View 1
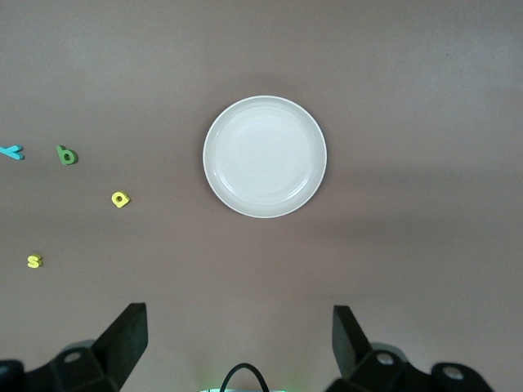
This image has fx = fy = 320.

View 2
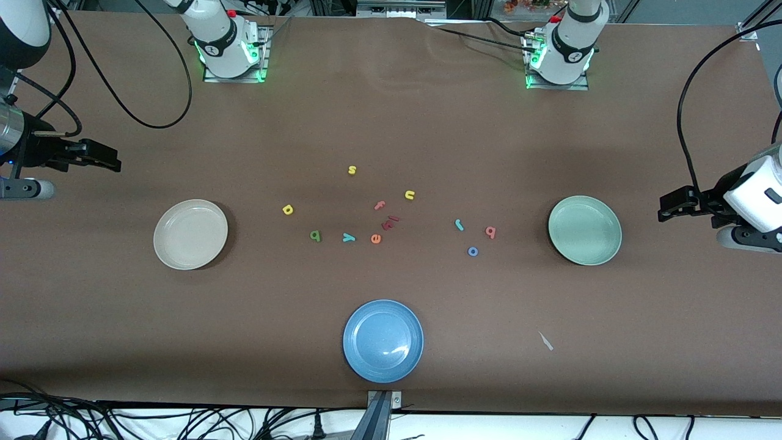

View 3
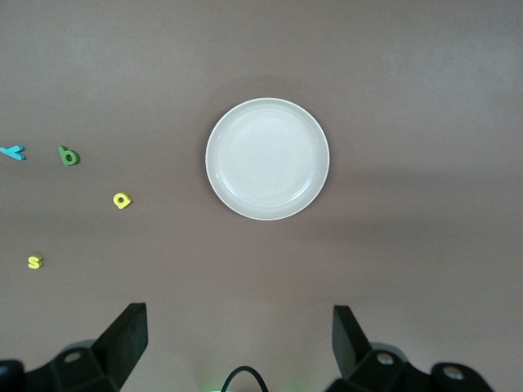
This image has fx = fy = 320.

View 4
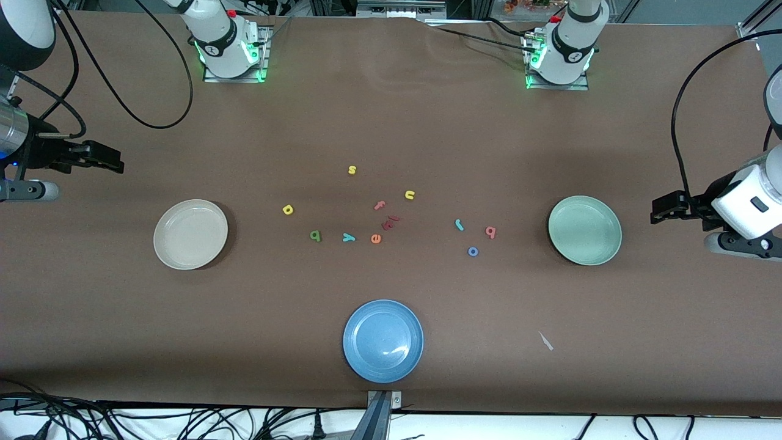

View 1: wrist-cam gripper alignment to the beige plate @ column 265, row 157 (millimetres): 17 right; 84 up
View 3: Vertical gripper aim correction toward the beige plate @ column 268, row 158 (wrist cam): up
